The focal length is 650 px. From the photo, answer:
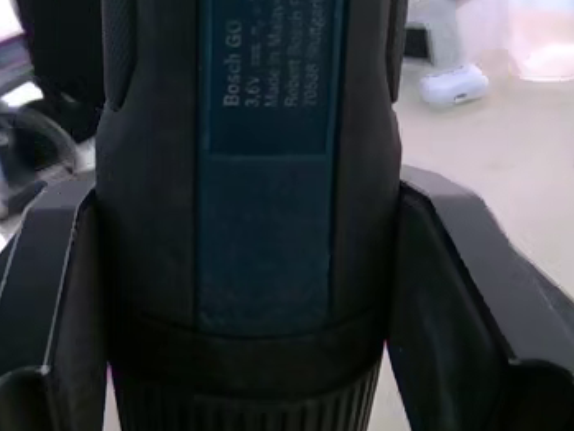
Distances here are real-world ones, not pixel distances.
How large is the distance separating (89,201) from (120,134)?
12 millimetres

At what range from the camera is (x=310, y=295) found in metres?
0.08

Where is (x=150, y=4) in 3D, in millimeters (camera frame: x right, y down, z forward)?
(-14, -22, 64)

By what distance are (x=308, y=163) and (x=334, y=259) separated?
0.040 ft

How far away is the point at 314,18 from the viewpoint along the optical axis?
0.212 feet

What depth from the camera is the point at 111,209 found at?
3.01 inches

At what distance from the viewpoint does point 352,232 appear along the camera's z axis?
0.249 ft

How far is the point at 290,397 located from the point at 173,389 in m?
0.01

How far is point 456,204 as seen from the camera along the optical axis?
0.08 metres

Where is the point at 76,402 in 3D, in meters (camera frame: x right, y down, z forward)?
(-0.022, 0.019, 0.065)

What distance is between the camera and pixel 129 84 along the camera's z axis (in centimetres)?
7.0

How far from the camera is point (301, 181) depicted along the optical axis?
2.79 inches

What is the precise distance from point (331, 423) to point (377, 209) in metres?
0.03

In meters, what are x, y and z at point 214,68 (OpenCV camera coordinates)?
(-0.007, -0.015, 0.065)

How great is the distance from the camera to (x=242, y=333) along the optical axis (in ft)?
0.25

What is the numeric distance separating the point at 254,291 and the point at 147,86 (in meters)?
0.03

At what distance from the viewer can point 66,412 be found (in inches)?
2.47

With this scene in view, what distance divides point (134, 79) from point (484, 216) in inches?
1.67
